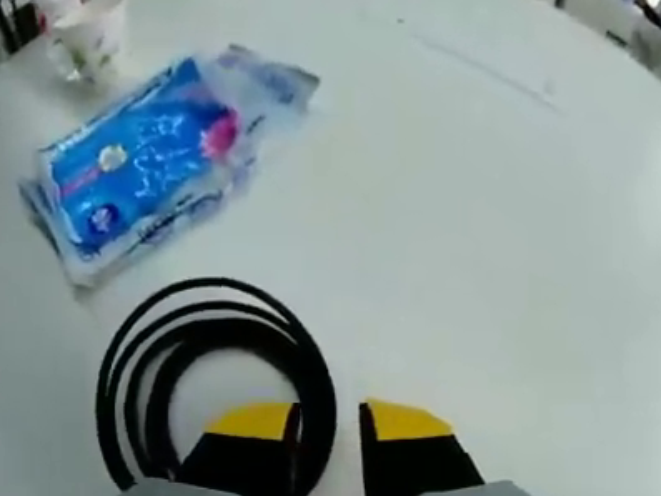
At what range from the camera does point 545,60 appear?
1.229 ft

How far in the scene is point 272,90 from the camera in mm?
244

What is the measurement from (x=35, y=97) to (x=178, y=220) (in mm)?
290

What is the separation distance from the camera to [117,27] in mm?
220

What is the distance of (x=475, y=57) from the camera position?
0.339 metres

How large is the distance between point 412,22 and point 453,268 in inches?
13.57

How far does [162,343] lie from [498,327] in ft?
0.584

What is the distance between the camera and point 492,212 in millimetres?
221

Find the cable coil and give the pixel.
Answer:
(205, 375)

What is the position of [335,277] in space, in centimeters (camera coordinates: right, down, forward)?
(0.3, 1.6, 18.8)

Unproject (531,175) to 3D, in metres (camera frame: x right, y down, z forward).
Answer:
(0.162, -0.056, 0.245)

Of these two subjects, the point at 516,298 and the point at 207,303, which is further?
the point at 516,298

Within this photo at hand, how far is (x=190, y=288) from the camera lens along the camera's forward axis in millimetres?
176

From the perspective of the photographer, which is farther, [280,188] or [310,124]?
[310,124]

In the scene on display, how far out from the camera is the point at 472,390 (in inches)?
6.35

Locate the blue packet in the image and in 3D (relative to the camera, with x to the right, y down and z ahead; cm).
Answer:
[149, 163], at (-11.5, -5.3, 19.7)

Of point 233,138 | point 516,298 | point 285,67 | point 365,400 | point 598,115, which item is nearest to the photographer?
point 365,400

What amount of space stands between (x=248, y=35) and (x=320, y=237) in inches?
10.33

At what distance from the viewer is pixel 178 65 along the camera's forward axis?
7.84 inches
